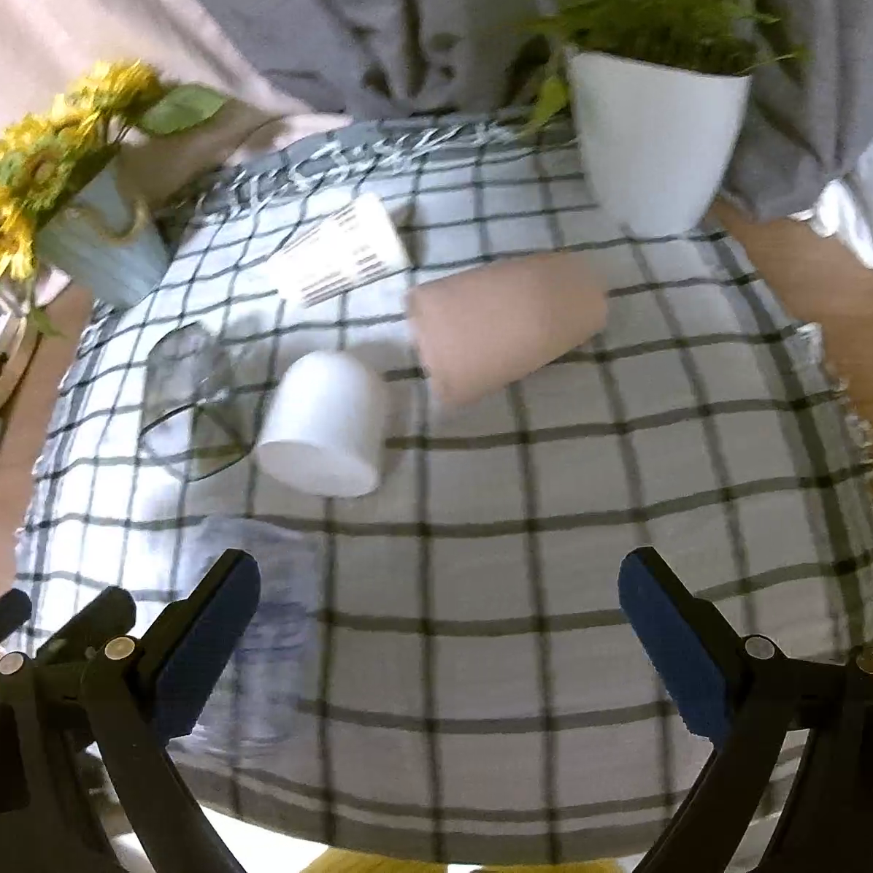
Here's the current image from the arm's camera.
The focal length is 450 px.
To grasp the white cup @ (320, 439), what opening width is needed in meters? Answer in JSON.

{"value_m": 0.063}

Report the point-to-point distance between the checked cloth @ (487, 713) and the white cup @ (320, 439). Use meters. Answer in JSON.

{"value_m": 0.160}

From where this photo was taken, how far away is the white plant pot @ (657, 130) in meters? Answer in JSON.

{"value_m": 0.232}

